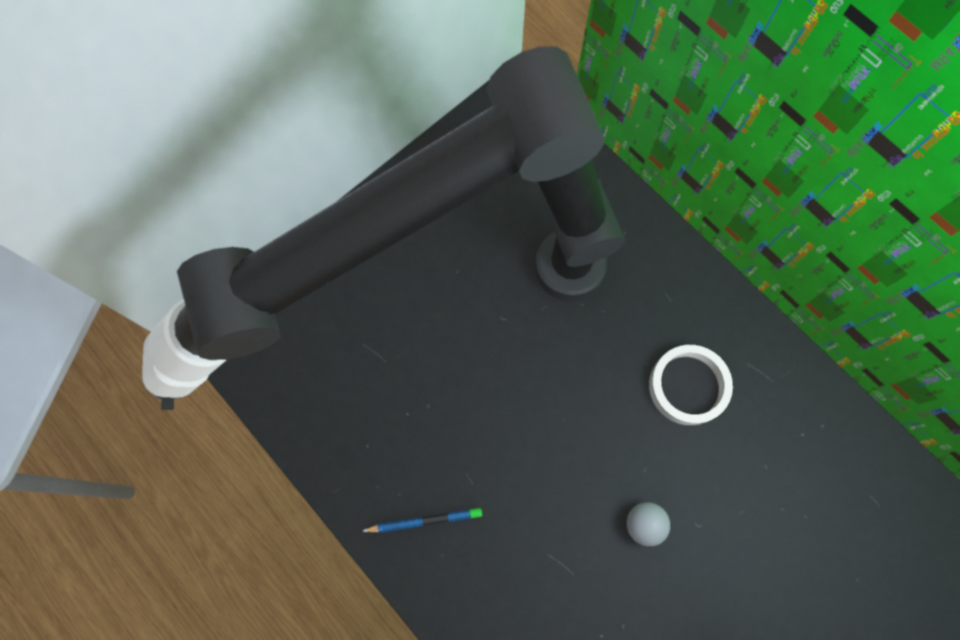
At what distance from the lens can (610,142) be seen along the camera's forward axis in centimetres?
136.7

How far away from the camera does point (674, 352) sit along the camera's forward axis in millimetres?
898

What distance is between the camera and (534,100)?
526mm

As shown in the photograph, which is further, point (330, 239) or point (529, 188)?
point (529, 188)

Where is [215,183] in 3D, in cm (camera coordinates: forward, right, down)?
(76.8, -27.2, -14.0)

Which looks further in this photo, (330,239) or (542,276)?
(542,276)

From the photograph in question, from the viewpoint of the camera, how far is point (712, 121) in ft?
3.549

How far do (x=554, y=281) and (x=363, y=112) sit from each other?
11.84 inches

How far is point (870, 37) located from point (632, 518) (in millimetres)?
568

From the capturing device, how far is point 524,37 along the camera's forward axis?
1.879 meters

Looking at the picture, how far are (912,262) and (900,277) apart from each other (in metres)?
0.042

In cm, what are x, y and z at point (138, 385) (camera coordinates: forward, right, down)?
(165.2, -75.5, 14.5)

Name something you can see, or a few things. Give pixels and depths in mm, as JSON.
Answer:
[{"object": "pencil", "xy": [425, 520], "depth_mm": 864}]

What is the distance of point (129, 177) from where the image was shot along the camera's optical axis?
67.1 cm

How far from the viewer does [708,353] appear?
0.897m

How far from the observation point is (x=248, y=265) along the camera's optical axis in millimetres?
590

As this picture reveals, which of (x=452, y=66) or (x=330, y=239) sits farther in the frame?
(x=452, y=66)

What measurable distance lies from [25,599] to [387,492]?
1115 millimetres
